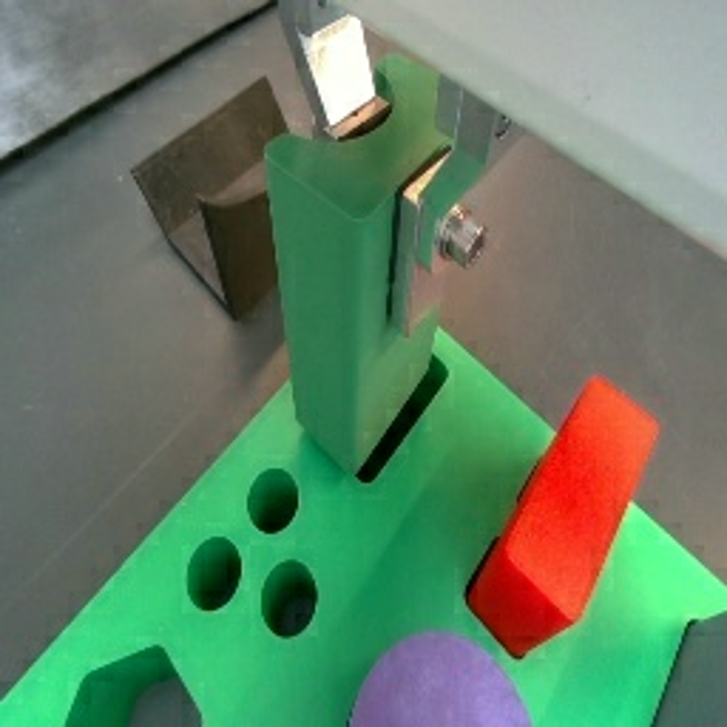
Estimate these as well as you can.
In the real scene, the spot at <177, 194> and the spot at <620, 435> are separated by thirty centimetres, point to point.
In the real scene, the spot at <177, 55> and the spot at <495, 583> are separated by forty-four centimetres, point to point.
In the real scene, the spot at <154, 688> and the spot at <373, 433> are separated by thirteen centimetres, point to point.
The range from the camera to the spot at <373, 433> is eighteen centimetres.
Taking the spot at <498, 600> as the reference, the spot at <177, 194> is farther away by seventeen centimetres.
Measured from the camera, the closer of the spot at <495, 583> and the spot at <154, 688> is the spot at <495, 583>.
